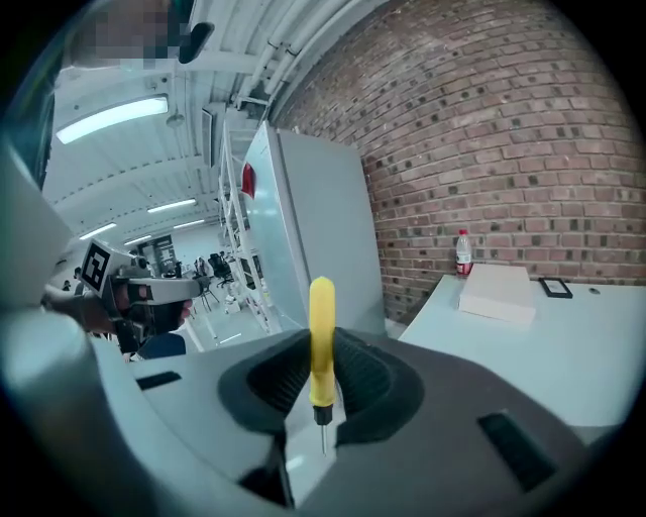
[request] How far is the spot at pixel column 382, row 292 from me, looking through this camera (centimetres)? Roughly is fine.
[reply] 90 cm
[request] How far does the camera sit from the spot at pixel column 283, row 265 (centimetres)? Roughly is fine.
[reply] 61 cm
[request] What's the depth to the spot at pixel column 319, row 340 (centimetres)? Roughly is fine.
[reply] 10 cm
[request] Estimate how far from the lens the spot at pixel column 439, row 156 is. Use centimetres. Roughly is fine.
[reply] 52 cm
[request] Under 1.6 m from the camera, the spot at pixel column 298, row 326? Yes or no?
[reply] Yes
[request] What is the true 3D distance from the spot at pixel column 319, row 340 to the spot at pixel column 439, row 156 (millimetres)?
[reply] 845 mm
